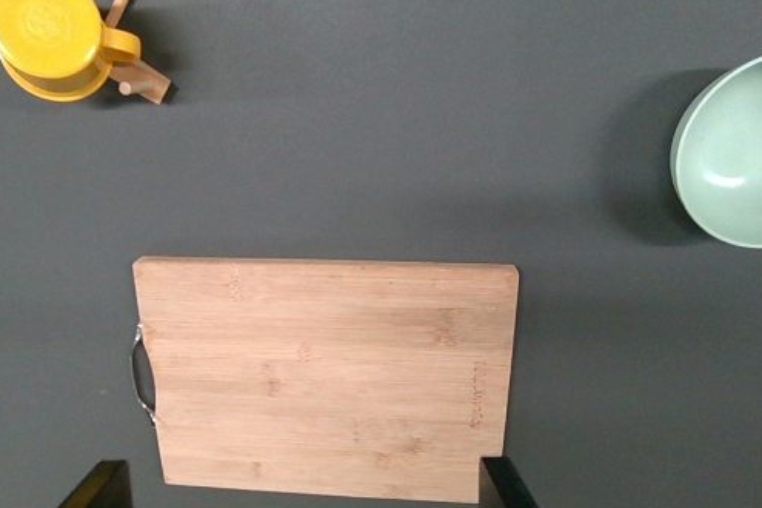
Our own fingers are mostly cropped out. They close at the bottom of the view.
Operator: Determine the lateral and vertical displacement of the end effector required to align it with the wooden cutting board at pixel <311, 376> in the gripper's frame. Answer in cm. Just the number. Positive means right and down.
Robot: (-2.0, 6.5)
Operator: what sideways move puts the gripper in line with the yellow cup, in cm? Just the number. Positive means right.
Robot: -17.4
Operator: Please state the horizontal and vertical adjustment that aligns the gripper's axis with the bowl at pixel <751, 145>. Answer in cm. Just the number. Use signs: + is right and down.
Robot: (31.2, -13.1)
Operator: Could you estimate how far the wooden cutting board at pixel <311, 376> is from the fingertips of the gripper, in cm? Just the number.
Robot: 37.8
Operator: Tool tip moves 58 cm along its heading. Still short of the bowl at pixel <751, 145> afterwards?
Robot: nope
